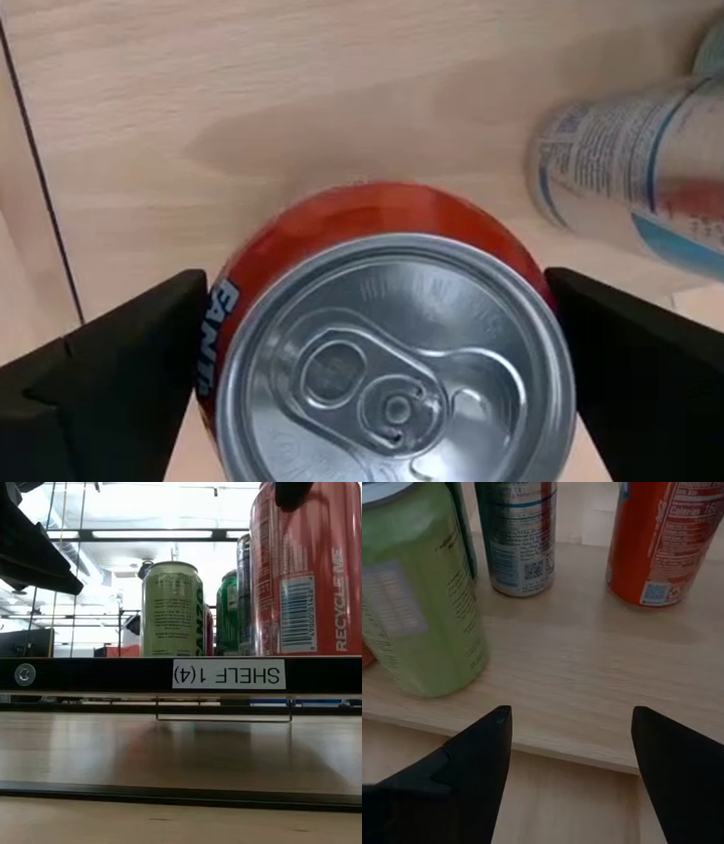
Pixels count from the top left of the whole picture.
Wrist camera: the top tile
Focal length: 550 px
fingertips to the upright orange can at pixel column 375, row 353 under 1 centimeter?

No.

